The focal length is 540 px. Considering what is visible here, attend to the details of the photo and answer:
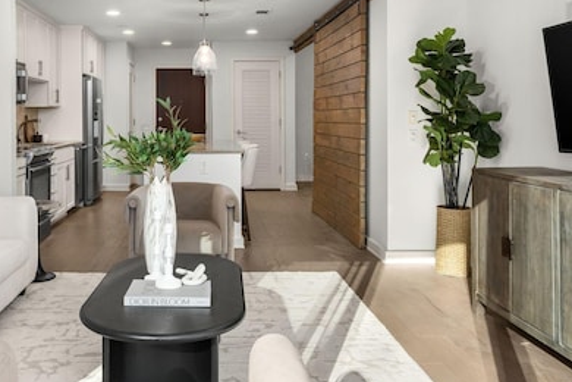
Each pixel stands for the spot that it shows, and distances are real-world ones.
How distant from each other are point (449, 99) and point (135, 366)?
10.2ft

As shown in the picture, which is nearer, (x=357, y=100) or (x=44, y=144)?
(x=357, y=100)

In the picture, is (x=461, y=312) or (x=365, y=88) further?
(x=365, y=88)

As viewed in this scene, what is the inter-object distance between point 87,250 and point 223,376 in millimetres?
2809

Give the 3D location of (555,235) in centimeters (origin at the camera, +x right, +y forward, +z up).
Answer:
(131, 289, -21)

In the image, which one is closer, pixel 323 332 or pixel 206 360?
pixel 206 360

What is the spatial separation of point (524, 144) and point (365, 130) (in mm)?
1496

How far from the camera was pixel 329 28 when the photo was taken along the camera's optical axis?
20.7 feet

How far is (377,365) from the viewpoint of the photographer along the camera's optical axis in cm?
283

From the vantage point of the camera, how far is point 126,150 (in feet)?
7.37

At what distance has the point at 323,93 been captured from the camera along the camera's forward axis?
21.6ft

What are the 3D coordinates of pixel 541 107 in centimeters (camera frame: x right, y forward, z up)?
(168, 380, 56)

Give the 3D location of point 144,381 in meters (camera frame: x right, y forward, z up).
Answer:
(-0.59, 2.26, -0.78)

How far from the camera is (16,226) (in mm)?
3437

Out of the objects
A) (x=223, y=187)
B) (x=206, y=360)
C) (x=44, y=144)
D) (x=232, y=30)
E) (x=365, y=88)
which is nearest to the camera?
(x=206, y=360)

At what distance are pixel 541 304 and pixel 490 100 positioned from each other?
1.88 meters

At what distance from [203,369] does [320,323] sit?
124 centimetres

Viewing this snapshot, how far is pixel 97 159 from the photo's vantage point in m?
7.98

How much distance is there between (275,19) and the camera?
712 cm

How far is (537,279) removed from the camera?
304cm

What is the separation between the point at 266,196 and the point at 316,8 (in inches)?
134

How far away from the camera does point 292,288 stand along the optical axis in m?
4.02

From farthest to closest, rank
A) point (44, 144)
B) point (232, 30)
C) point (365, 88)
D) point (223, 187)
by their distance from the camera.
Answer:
point (232, 30) → point (44, 144) → point (365, 88) → point (223, 187)
